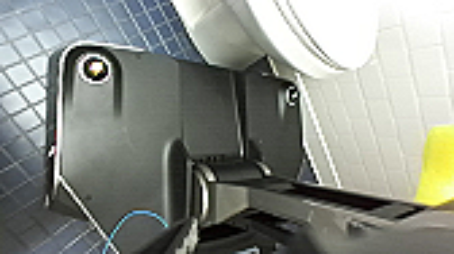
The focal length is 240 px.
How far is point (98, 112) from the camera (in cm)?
44.4
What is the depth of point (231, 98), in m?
0.633
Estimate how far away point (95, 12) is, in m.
0.714
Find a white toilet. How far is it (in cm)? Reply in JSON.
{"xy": [314, 33], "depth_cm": 50.8}
